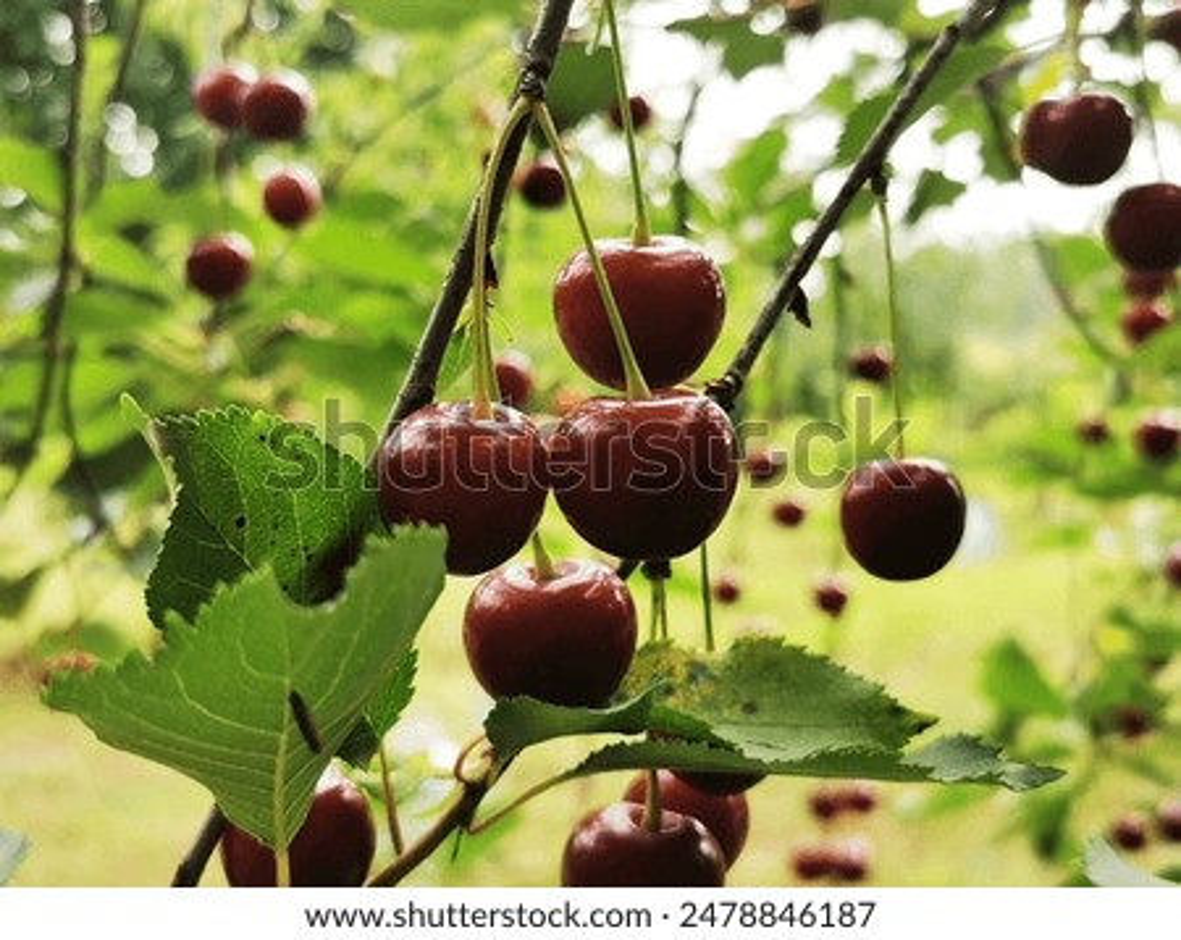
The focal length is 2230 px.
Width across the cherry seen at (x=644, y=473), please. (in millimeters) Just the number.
21
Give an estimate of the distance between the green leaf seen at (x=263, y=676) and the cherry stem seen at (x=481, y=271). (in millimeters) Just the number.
53
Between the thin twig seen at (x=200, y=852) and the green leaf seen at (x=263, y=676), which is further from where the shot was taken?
thin twig
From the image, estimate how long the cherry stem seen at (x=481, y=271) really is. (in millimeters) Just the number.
36
